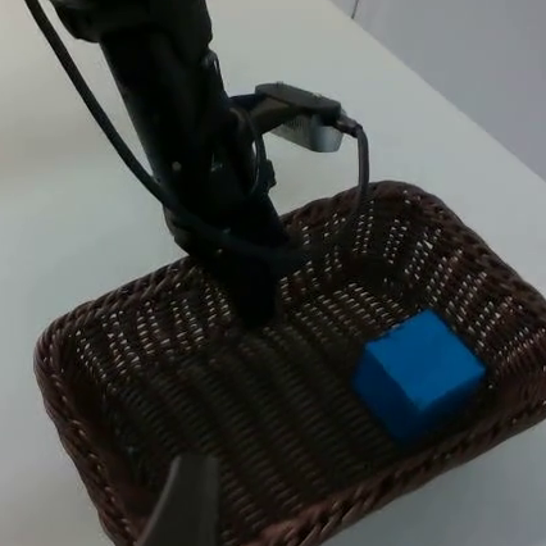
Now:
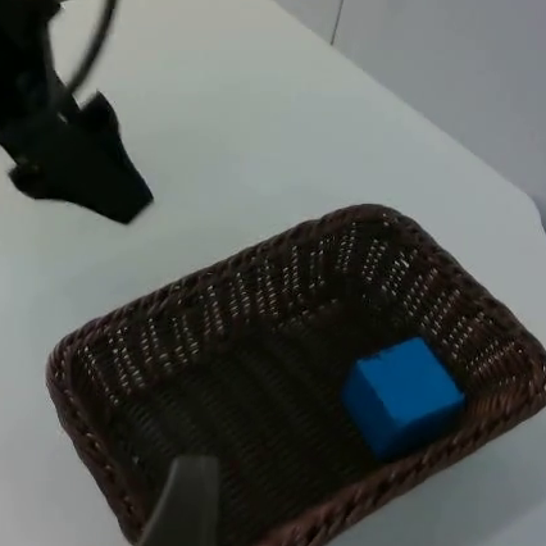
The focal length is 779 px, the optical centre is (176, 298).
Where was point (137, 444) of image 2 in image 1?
[134, 434]
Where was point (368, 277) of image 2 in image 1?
[390, 260]
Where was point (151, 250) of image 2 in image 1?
[156, 230]
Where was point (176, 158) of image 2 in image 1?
hidden
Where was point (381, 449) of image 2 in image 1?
[396, 444]
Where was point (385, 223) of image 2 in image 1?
[406, 201]
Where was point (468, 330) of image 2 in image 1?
[495, 316]
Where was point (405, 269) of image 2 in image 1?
[428, 251]
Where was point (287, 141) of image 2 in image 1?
hidden
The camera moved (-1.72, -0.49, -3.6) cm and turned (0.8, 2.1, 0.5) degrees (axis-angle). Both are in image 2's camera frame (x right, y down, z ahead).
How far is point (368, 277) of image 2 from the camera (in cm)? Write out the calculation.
In image 1: (390, 260)
Lens distortion: small
With the camera's turn undone = (390, 260) rotated by (-0.8, -2.1, -0.5) degrees = (359, 269)
Disparity in x = 359 − 368 = -9 px, too small to triangulate
Depth ≈ 60.5 cm
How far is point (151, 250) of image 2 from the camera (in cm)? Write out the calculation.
In image 1: (156, 230)
Lens distortion: small
With the camera's turn undone = (156, 230) rotated by (-0.8, -2.1, -0.5) degrees = (127, 241)
Disparity in x = 127 − 151 = -24 px
Pixels from centre = 127 − 176 = -49 px
Depth = (focal length × move right − pixels from centre × move ahead) ÷ disparity = (779 × (-1.72) − (-49) × (-3.6)) ÷ (-24) = (-1339.88 − 176.4) ÷ (-24) = -1516.28 ÷ (-24) = 63.2 cm
